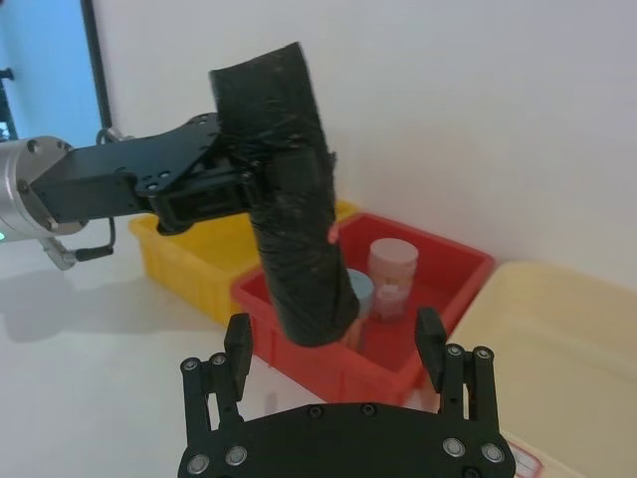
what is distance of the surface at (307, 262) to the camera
20.1cm

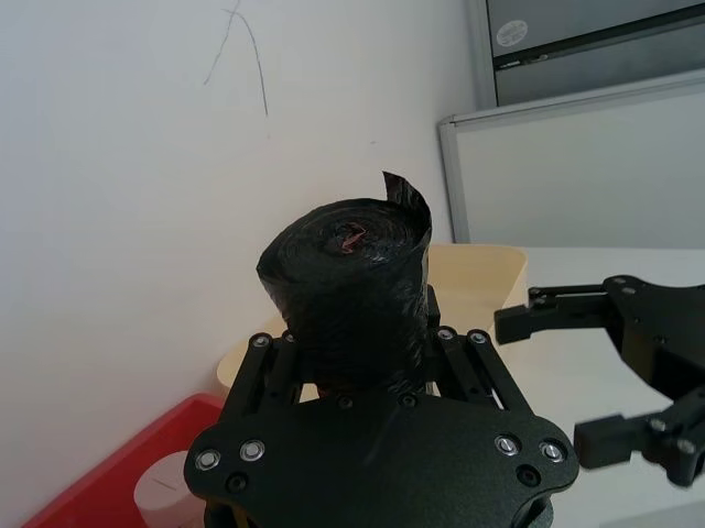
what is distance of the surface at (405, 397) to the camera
12.6cm

